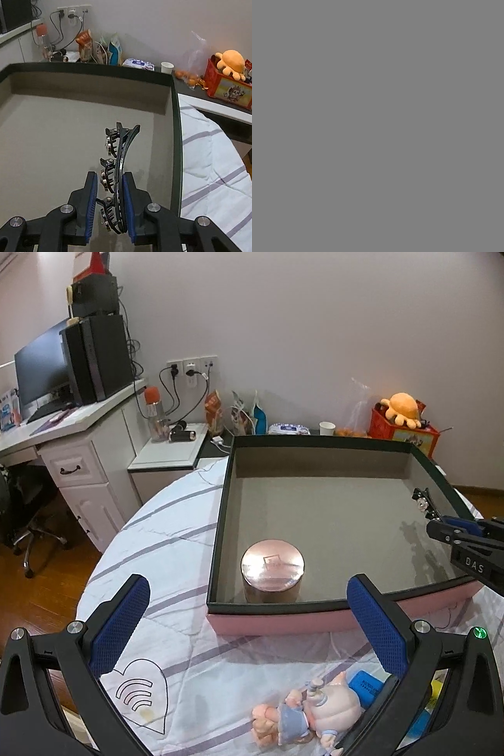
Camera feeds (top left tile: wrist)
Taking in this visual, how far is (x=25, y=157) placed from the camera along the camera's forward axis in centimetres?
16.7

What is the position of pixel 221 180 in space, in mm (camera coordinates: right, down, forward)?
(115, 62, 167)

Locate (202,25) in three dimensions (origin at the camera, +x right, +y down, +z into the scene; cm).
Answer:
(47.5, -60.4, 78.9)

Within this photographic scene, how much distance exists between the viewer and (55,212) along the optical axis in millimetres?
66

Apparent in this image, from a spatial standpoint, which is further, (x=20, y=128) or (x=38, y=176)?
(x=20, y=128)

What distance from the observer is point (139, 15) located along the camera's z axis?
839mm

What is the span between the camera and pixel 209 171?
0.175 m

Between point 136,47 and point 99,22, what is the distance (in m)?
0.287

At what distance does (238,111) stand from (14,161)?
1.038 metres

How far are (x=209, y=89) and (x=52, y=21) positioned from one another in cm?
110.4

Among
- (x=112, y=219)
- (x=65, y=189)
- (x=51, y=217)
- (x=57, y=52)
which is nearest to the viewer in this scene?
(x=51, y=217)

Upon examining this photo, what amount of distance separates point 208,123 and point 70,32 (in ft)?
3.545

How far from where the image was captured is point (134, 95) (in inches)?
9.48

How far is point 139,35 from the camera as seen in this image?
3.043 feet

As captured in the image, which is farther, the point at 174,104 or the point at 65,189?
the point at 174,104

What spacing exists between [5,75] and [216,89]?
37.74 inches

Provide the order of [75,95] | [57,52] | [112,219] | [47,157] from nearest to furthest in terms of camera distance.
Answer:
[112,219] → [47,157] → [75,95] → [57,52]

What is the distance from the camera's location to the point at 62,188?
0.485ft

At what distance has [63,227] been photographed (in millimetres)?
61

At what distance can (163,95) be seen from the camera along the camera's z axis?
234 millimetres

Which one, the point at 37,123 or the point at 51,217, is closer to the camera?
the point at 51,217

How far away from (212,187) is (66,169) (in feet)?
0.535

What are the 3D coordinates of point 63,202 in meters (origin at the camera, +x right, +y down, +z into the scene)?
(-0.058, 0.072, 0.138)
